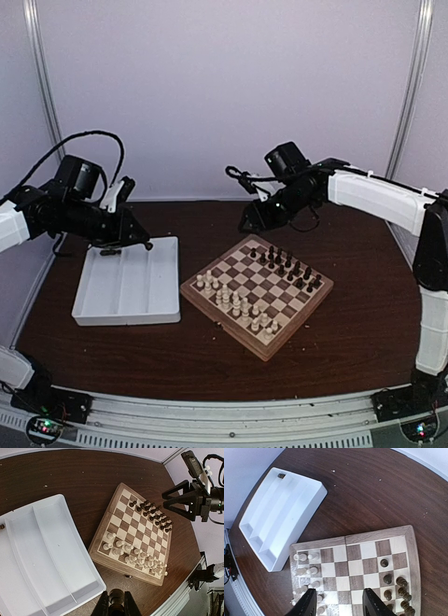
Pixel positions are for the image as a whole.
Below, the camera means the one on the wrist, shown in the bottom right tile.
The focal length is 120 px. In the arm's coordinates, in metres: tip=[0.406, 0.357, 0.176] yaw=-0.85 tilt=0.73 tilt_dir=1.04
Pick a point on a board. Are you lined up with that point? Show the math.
Board: pixel (329, 541)
Spot straight below the gripper: (358, 576)
Offset right in the picture ≈ -0.059 m
Offset up in the picture ≈ 0.073 m
Picture right, in the arm's axes = (cos(yaw), sin(yaw)) = (cos(-0.85), sin(-0.85)) = (0.660, -0.751)
Picture up, in the arm's axes = (-sin(yaw), cos(yaw)) = (0.751, 0.660)
Move = offset right × picture right + offset up × picture up = -0.059 × (0.660, -0.751) + 0.073 × (0.751, 0.660) = (0.016, 0.092) m
Goal = tip + move = (0.406, 0.357) + (0.016, 0.092) = (0.422, 0.449) m
Length of the move = √(0.016² + 0.092²) = 0.093 m
Lined up (within 0.02 m)? 0.093 ≥ 0.02, so no
